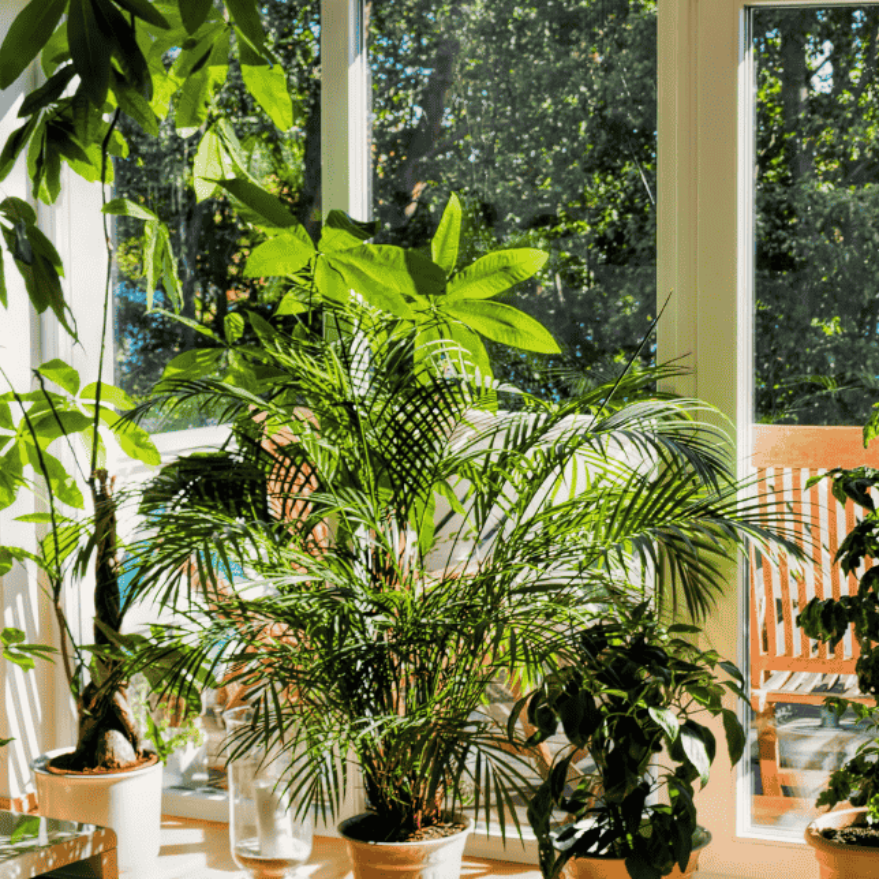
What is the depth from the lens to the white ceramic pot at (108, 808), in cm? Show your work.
Edge pixels: (142, 764), (142, 878)
Physical span parallel to the image plane ~ 24.7 cm
Span in pixels = 878 - 764 = 114 px
Focal length ~ 1370 px
Depth = focal length * physical span / span in pixels = 1370 * 24.7 / 114 = 296.8 cm
